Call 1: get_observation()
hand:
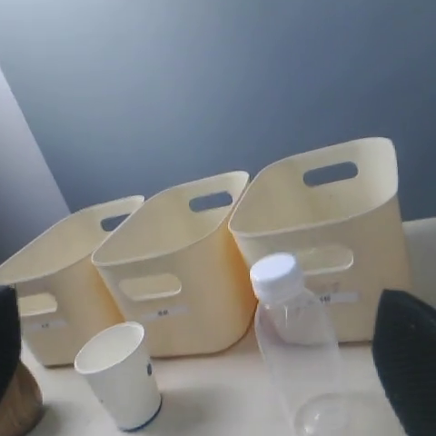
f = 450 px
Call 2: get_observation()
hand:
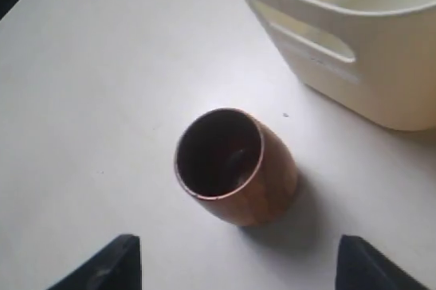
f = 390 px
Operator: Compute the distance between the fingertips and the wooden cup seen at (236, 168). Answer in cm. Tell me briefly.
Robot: Distance is 20.3 cm.
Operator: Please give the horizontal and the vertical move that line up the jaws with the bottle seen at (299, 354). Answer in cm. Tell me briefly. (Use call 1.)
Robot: 7.8 cm to the right and 16.4 cm down, roughly.
